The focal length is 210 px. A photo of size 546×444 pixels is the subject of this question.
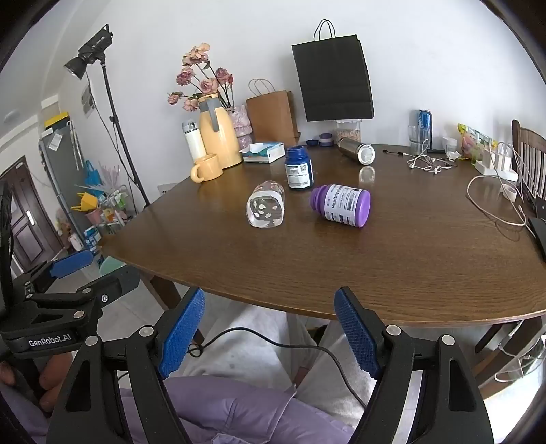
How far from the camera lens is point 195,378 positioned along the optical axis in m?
0.22

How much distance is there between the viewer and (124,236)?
51.4cm

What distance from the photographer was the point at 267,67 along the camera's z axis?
71.4 centimetres

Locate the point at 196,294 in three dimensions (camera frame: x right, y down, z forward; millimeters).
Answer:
(-39, 33, 102)

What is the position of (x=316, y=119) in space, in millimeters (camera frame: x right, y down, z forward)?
(173, -420, 693)

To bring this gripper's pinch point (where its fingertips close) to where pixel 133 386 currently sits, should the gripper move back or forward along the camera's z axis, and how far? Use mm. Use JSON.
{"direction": "back", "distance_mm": 88}

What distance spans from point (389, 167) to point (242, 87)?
0.74 m

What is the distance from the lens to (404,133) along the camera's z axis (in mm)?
672

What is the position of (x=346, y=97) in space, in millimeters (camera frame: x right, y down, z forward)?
(263, -467, 589)

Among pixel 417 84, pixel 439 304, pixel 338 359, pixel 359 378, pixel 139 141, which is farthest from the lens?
pixel 139 141

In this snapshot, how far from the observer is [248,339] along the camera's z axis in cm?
32.9

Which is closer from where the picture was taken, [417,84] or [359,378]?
[359,378]

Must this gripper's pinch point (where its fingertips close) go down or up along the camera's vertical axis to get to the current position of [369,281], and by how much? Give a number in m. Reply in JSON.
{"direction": "down", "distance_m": 0.029}

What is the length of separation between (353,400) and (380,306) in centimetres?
14.6

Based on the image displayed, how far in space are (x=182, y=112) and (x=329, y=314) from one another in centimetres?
125.1

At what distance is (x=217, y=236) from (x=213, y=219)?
0.08 meters

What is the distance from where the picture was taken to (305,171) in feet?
1.53

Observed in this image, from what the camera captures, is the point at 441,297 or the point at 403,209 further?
the point at 403,209

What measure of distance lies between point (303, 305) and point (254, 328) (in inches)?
6.02

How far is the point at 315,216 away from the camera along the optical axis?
1.288ft

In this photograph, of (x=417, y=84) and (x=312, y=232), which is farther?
(x=417, y=84)

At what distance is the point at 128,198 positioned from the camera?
68.22 inches

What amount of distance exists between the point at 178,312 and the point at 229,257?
0.864 feet

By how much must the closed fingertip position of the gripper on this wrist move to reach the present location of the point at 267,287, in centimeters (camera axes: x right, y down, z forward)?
(-0.6, 4.0, 14.8)

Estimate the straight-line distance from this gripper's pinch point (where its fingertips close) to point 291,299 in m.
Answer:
0.14

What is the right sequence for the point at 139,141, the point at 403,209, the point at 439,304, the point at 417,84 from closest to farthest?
the point at 439,304, the point at 403,209, the point at 417,84, the point at 139,141

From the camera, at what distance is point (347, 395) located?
8.29 inches
